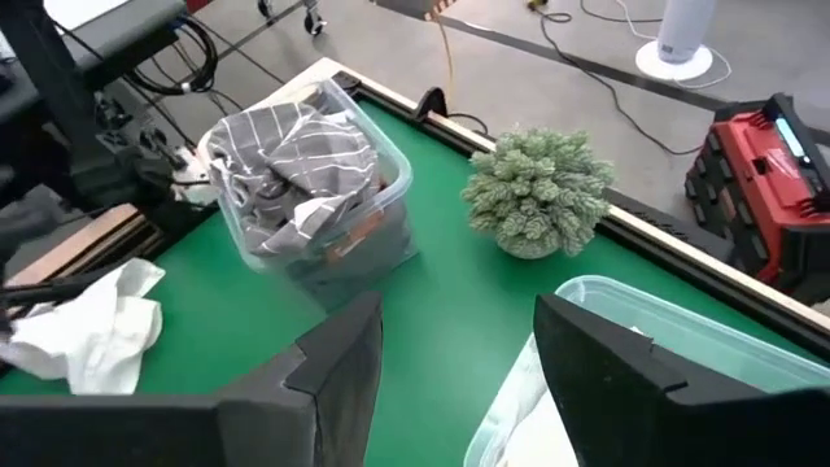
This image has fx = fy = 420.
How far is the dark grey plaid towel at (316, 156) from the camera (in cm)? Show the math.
Physical size ≈ 16.1 cm
Opposite edges: (231, 199), (363, 133)
Size in pixels = √((363 − 231)² + (199 − 133)²) = 148 px
Depth = focal length × physical size / size in pixels = 420 × 16.1 / 148 = 45.7 cm
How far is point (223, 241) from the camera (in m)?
0.625
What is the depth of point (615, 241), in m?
0.497
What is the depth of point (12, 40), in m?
0.466
